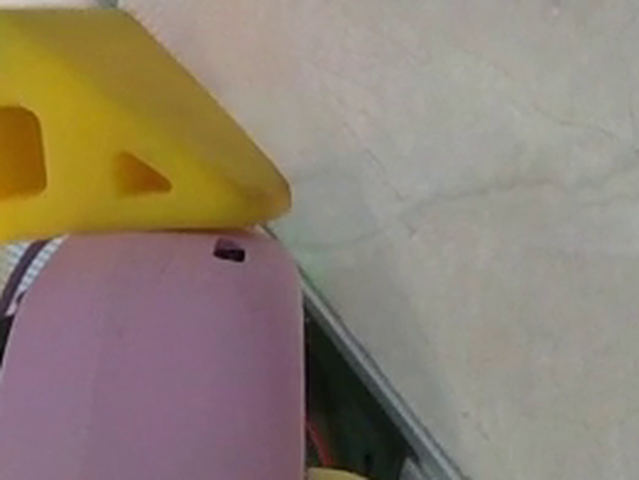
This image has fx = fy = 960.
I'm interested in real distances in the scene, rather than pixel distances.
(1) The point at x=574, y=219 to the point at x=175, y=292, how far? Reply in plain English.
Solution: Taking depth into account, the point at x=574, y=219 and the point at x=175, y=292 are 8.7 inches apart.
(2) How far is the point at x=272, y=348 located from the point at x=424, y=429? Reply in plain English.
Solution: The 3D distance between the point at x=272, y=348 and the point at x=424, y=429 comes to 12.3 inches.
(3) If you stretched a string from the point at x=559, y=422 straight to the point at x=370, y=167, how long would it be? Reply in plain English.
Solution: From the point at x=559, y=422 to the point at x=370, y=167 it is 4.6 inches.
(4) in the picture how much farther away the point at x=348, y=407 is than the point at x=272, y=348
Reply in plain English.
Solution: Relative to the point at x=272, y=348, the point at x=348, y=407 is further back by 13.3 inches.
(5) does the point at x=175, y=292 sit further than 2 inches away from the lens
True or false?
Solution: True
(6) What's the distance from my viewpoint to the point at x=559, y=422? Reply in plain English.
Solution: The point at x=559, y=422 appears at a camera distance of 12.5 inches.
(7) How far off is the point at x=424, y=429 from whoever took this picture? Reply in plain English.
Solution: Judging by eye, the point at x=424, y=429 is 15.3 inches from the camera.
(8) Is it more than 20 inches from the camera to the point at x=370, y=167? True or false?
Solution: False
